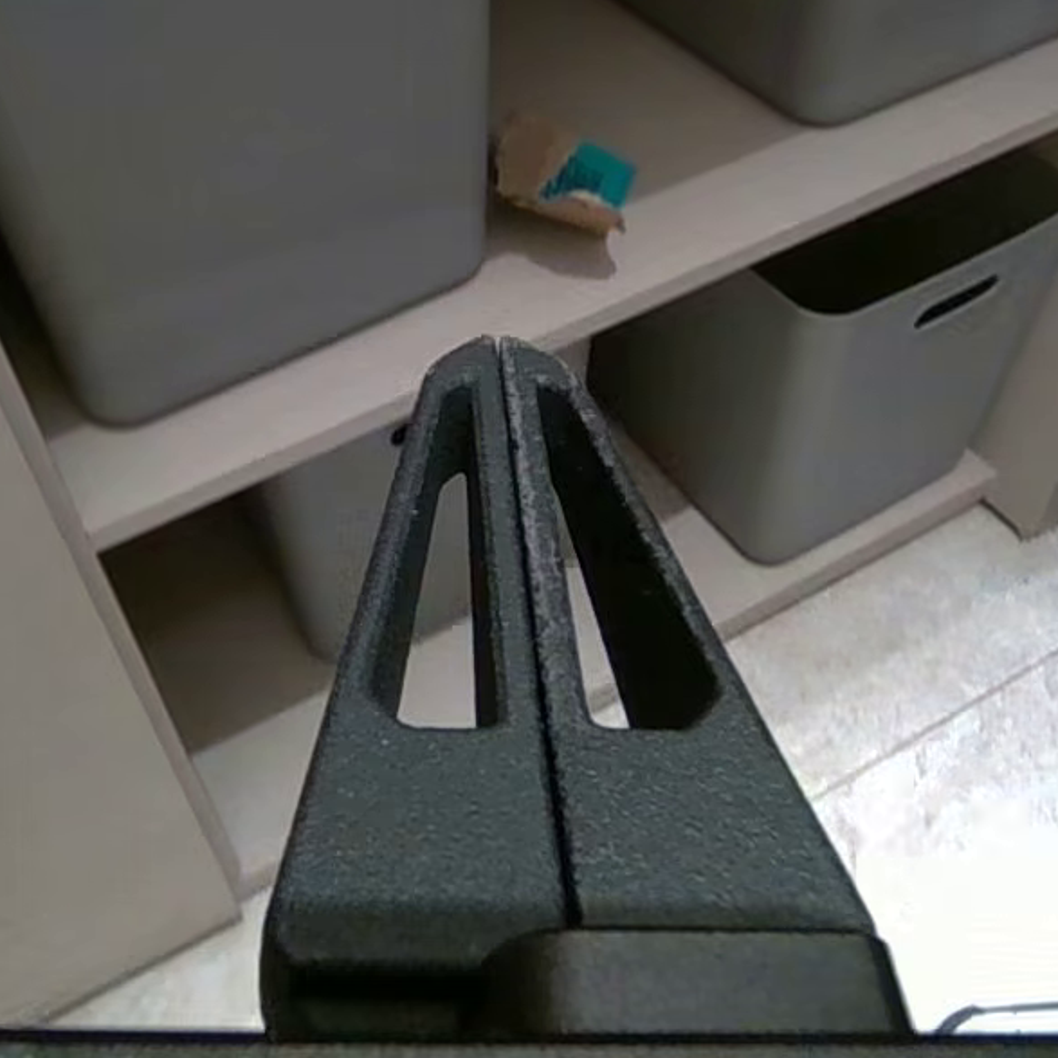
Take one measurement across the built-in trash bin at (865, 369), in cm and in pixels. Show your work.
True size ≈ 33.4 cm
Edge pixels: (658, 464), (1046, 287)
Size in the image = √((1046 − 658)² + (464 − 287)²) = 426 px
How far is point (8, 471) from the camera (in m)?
0.496
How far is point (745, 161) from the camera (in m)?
0.720
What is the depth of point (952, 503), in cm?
103.1
